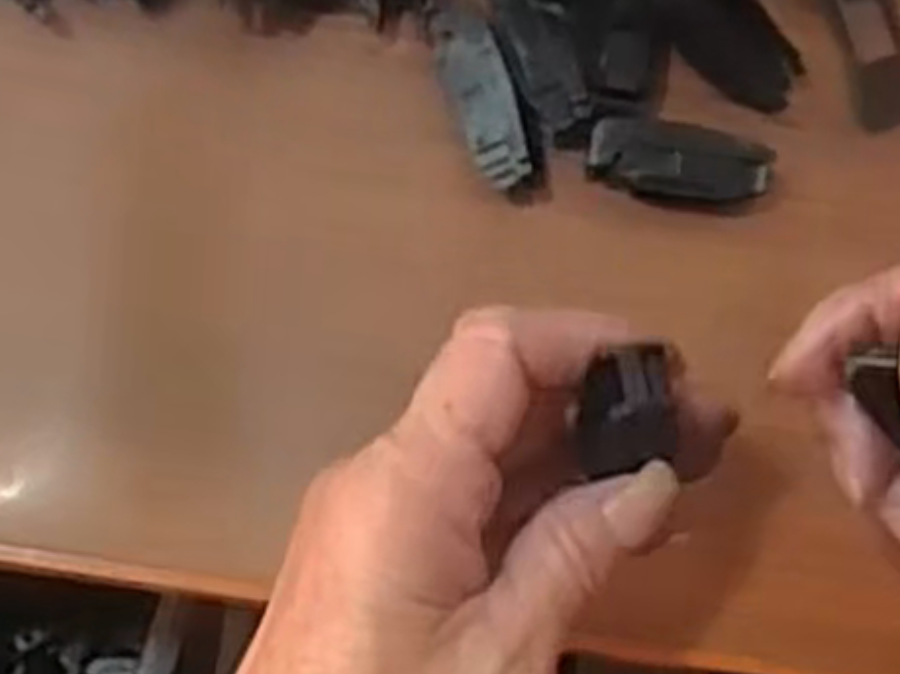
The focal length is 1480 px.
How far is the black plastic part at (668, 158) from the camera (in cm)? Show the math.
Opposite edges: (588, 146), (773, 184)
Physical size ~ 5.0 cm
Size in the image = sqrt((773 - 588)**2 + (184 - 146)**2) = 189 px
Depth = focal length * physical size / size in the image = 1480 * 5.0 / 189 = 39.2 cm
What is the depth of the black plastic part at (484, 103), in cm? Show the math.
Opposite edges: (447, 9), (521, 198)
Physical size ~ 5.2 cm
Size in the image = sqrt((521 - 447)**2 + (198 - 9)**2) = 203 px
Depth = focal length * physical size / size in the image = 1480 * 5.2 / 203 = 37.9 cm
